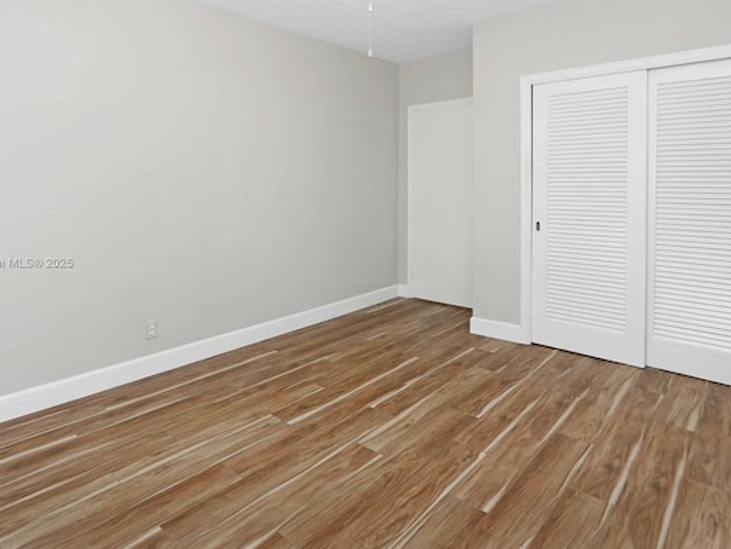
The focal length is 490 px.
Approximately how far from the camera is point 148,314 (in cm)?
334

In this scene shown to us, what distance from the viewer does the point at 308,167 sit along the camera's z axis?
4430 mm

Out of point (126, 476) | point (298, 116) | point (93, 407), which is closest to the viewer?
point (126, 476)

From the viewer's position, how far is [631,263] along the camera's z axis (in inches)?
139

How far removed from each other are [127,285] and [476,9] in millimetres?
3237

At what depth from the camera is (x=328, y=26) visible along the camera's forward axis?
158 inches

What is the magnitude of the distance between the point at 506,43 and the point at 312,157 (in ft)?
6.11

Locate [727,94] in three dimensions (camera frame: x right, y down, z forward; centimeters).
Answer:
(222, -111, 308)

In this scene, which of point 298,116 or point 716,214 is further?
point 298,116

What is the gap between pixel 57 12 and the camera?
8.95 feet

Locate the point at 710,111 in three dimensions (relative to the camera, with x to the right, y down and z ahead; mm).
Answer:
(2160, -1023, 3142)

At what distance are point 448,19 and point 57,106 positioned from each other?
291cm

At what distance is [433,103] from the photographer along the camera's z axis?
16.8 feet

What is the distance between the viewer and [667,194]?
11.0ft

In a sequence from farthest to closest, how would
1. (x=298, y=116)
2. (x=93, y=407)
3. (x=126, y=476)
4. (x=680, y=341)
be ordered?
1. (x=298, y=116)
2. (x=680, y=341)
3. (x=93, y=407)
4. (x=126, y=476)

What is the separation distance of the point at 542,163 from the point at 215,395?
2931 millimetres

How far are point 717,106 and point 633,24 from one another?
0.77 metres

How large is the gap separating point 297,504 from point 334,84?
3769 mm

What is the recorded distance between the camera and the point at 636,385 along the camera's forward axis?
322 centimetres

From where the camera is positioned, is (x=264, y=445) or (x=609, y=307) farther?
(x=609, y=307)

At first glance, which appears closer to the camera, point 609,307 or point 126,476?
point 126,476

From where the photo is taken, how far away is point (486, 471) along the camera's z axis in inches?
89.3

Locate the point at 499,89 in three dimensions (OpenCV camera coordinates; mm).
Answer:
(1074, -1495, 3959)
